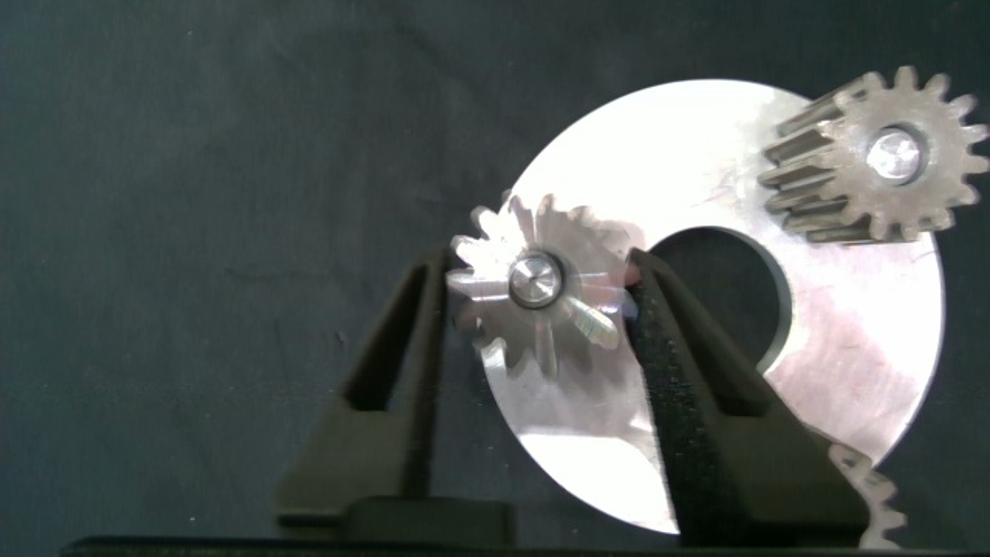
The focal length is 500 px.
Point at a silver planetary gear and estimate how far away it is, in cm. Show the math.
Location: (871, 155)
Opposite edges: (847, 86), (903, 240)
Size in pixels = √((903 − 847)² + (240 − 86)²) = 164 px
Physical size ≈ 4.1 cm
Distance = focal length × physical size ÷ size in pixels = 500 × 4.1 ÷ 164 = 12.5 cm
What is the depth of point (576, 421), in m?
0.153
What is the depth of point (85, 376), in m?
0.165
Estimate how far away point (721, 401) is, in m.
0.085
